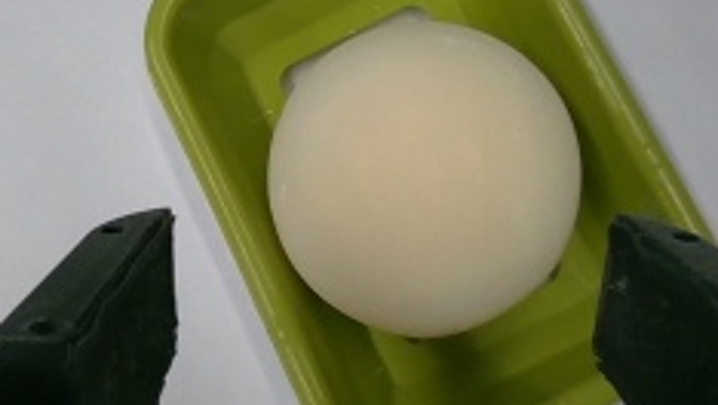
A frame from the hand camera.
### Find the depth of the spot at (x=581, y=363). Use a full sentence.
The distance from the camera to the spot at (x=581, y=363) is 0.150 meters.

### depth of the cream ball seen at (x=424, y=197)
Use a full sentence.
Along the camera's viewing axis, the cream ball seen at (x=424, y=197) is 0.133 meters out.

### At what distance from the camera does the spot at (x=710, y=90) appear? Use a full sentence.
By my estimate, the spot at (x=710, y=90) is 0.178 meters from the camera.

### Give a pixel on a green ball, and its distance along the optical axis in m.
This photo doesn't show any green ball.

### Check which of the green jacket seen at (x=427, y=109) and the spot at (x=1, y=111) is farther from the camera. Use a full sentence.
I don't see the green jacket anywhere in the frame.

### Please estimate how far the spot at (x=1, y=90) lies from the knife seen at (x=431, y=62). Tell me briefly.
The camera can't see the knife from here.

